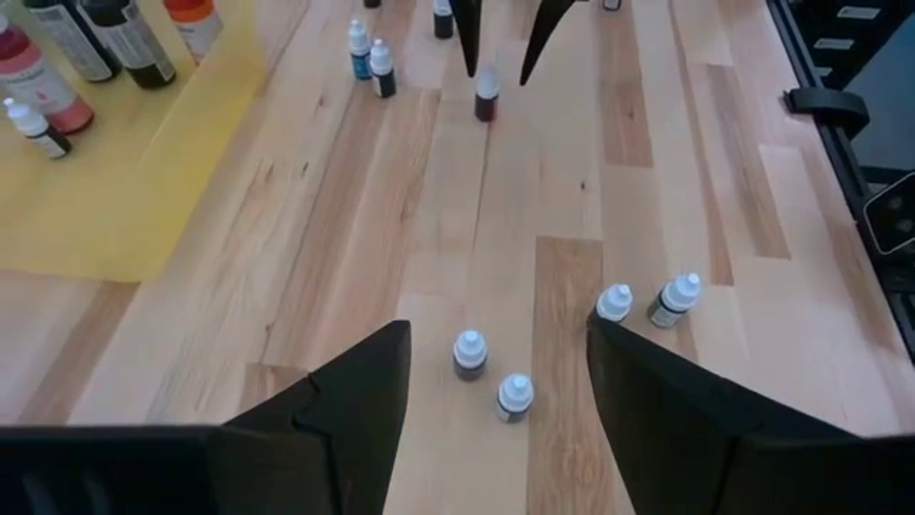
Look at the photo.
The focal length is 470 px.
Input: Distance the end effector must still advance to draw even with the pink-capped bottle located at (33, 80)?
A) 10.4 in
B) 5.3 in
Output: A
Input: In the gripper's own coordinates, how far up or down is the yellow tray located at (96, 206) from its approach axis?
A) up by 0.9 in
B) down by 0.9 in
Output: B
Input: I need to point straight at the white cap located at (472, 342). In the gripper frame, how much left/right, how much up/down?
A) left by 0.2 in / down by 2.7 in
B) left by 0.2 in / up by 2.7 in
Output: A
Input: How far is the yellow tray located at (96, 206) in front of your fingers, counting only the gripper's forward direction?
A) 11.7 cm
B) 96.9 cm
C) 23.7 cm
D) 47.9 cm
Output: C
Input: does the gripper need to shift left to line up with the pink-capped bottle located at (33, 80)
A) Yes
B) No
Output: A
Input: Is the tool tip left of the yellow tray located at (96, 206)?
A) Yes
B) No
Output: B
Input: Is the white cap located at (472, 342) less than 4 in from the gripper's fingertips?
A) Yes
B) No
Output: B
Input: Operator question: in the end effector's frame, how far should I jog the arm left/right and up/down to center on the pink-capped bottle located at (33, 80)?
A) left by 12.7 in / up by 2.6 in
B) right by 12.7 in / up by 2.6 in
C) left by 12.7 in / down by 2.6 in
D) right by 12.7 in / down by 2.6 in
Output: A
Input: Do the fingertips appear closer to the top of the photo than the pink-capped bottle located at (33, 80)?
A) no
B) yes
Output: A
